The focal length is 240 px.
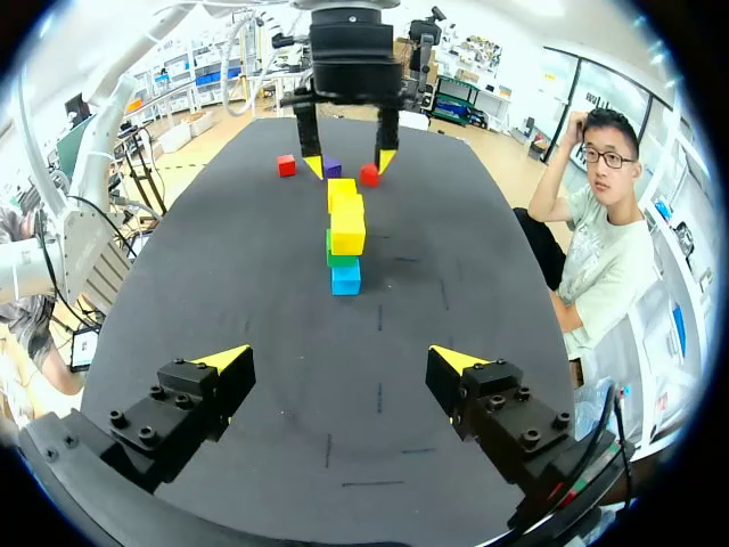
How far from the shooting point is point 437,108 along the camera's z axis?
107.12 inches

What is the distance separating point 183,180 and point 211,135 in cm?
104.2

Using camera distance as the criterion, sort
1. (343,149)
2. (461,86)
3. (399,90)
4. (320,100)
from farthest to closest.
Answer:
(461,86) > (343,149) > (320,100) > (399,90)

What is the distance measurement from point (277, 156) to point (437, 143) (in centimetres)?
42.7

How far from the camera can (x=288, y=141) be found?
1.688 ft

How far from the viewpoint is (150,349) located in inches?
8.09

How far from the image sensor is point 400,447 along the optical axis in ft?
0.575

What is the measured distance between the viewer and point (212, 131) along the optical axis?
2.287 meters

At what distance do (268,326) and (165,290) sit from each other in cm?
16.7

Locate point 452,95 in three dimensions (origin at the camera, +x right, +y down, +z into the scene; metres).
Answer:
(1.564, -2.611, 2.750)

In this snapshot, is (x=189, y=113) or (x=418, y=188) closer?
(x=418, y=188)

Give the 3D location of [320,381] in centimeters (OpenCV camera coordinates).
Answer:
(-2.9, 11.2, 21.4)

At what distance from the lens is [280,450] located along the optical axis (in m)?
0.167

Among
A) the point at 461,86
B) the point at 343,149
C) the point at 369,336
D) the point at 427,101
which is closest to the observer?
the point at 369,336

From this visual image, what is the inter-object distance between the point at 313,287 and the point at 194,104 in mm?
4703

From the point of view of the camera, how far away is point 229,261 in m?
0.292

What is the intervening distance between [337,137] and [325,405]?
0.566 m

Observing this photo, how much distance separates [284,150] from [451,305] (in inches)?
18.17

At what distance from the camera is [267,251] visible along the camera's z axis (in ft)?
1.005

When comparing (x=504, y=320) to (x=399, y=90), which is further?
(x=504, y=320)

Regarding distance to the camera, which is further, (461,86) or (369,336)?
(461,86)

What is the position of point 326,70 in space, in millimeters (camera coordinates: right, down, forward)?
(-16, -134, 123)

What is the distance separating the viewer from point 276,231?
0.329 metres
